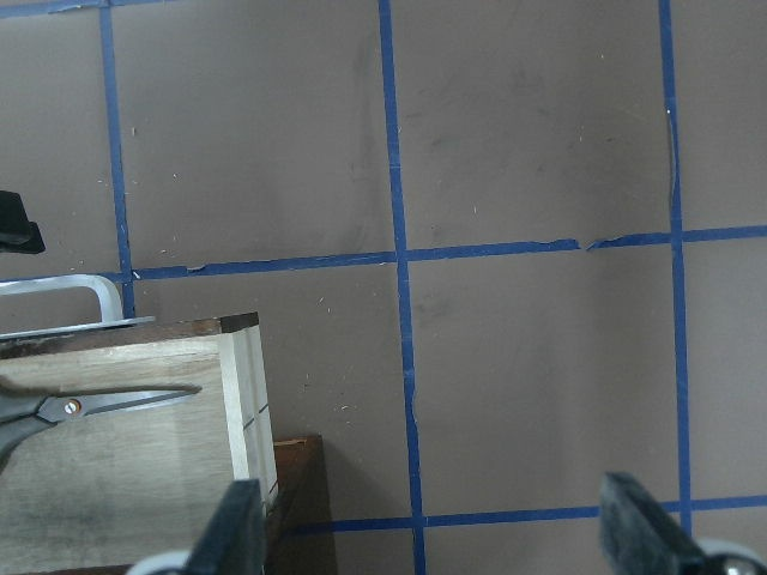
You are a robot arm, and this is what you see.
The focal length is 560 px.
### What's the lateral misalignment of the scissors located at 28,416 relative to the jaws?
24.6 centimetres to the left

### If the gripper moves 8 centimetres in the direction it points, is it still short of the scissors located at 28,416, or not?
Yes

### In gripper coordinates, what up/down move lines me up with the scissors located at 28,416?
4.5 centimetres down

